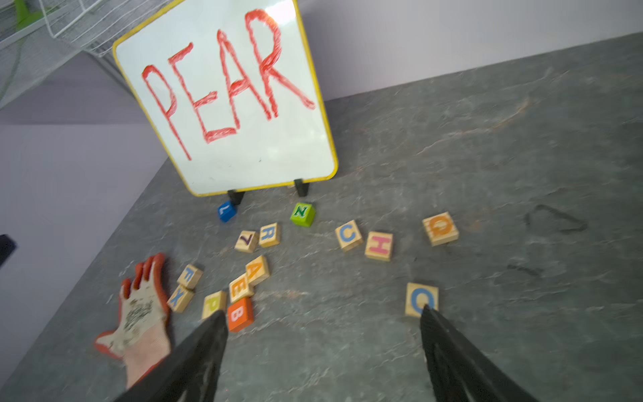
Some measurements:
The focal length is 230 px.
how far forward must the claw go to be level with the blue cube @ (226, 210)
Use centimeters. About 31.1 cm along the axis.
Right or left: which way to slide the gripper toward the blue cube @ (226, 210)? Left!
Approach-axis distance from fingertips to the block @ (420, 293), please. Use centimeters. Around 10.9 cm to go.
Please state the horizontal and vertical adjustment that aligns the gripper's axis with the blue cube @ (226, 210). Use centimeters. The gripper should go 18.7 cm to the left and 12.7 cm down.
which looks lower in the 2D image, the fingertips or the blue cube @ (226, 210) The fingertips are lower in the 2D image.
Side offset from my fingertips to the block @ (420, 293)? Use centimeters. Looks like 10.2 cm to the right.
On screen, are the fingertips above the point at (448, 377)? Yes.
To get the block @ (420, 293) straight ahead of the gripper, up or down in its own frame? To aim directly at the block @ (420, 293), the end effector must shift, in its own frame, down.
